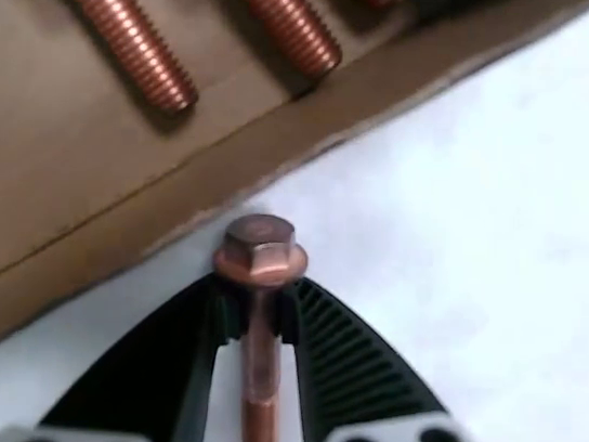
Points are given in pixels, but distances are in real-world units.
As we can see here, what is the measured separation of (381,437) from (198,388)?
0.126 feet

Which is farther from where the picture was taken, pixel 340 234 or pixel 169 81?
pixel 340 234

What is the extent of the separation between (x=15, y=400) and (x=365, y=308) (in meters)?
0.10

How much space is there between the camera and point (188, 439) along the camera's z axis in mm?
89

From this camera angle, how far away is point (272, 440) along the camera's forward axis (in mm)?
132

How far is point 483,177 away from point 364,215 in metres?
0.03

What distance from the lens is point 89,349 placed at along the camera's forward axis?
0.411ft

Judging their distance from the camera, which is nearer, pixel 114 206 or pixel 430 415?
pixel 430 415

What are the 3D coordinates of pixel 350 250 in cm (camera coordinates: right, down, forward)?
(1.3, 0.7, 11.6)

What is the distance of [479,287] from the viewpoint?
0.12 meters

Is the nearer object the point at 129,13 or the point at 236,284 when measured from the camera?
the point at 129,13

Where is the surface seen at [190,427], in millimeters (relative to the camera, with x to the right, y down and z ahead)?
(-19, 38, 90)

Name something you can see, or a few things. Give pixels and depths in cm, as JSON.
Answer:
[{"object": "bolt", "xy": [259, 416], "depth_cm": 12.7}, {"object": "cardboard box", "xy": [50, 160], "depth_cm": 10.5}]

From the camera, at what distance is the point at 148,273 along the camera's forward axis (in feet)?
0.38

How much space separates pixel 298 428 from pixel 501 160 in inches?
3.45

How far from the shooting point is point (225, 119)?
103mm

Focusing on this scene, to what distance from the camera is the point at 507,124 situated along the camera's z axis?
0.10m

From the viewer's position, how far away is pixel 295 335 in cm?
10.9
